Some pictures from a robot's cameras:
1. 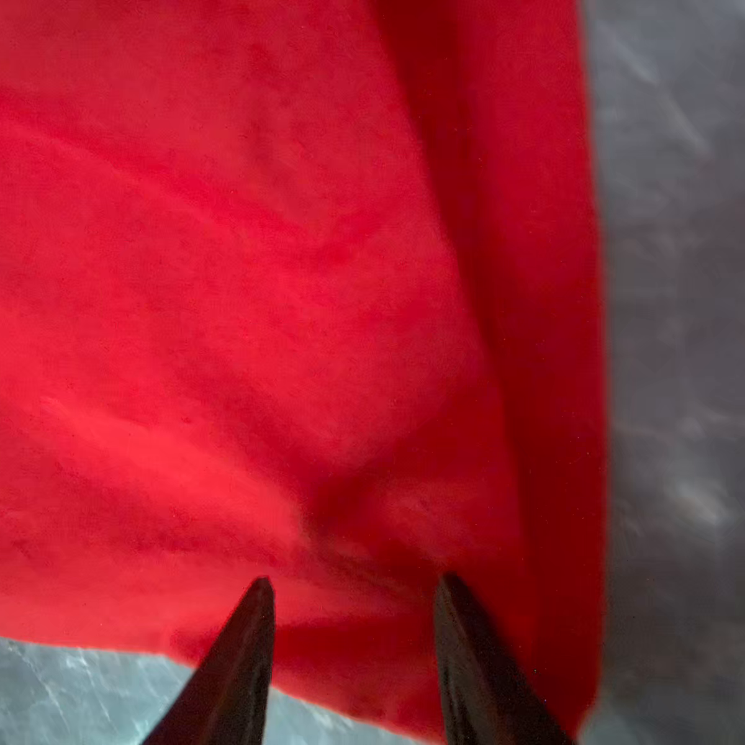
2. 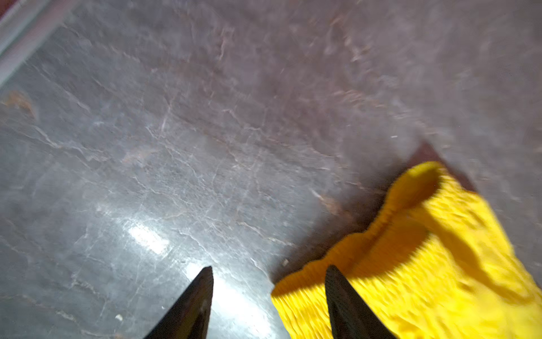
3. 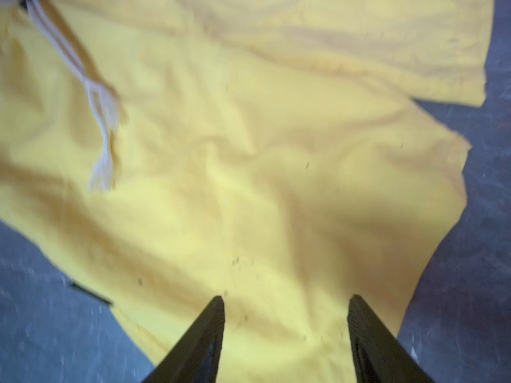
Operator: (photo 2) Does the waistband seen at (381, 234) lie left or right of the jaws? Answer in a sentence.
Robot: I'm going with right.
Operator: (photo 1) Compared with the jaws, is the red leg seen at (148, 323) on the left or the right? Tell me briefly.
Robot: Left, judging by the image.
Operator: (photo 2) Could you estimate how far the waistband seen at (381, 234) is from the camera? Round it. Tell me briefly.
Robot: Roughly 6 inches.
